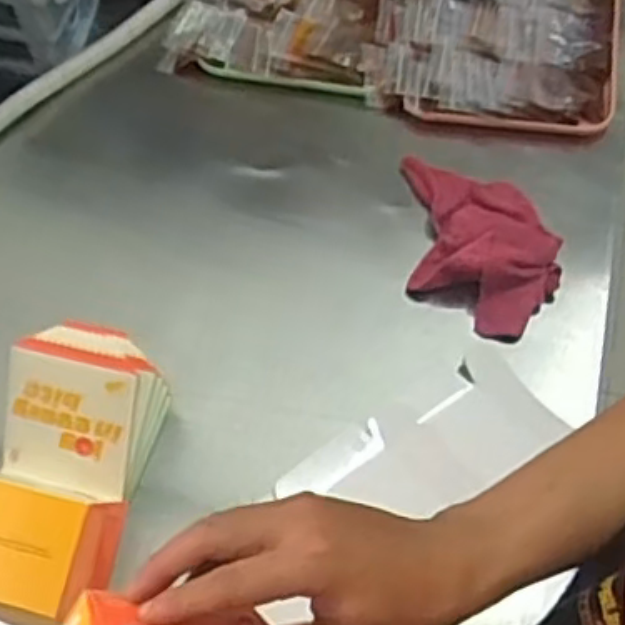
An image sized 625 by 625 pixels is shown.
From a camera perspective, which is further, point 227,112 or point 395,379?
point 227,112

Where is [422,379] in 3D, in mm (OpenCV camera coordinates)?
(98, 61, 845)

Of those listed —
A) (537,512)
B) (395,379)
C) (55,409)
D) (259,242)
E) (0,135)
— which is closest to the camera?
(537,512)

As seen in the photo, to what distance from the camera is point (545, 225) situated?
35.39 inches

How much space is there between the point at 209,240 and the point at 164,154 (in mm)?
184

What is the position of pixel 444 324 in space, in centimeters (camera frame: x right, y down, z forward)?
(12.3, 1.3, 89.6)

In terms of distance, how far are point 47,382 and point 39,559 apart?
0.138 metres

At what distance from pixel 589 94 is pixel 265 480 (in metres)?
0.514

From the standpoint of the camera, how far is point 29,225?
1.042 m

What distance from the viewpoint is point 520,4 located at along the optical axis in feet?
3.444

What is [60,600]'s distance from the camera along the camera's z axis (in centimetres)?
70.2

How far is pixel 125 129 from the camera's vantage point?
1095mm

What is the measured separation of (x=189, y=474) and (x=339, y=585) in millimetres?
470

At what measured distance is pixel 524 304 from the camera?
2.873ft

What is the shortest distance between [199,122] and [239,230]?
18.8 centimetres

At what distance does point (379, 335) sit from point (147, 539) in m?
0.280

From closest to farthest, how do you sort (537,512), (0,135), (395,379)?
(537,512) < (395,379) < (0,135)

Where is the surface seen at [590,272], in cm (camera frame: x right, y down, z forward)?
(26.1, -3.6, 90.2)

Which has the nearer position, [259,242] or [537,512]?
[537,512]

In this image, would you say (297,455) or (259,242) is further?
(259,242)

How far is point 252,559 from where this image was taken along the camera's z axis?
390 millimetres

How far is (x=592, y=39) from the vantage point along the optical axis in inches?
40.88

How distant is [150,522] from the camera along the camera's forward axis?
79.7cm
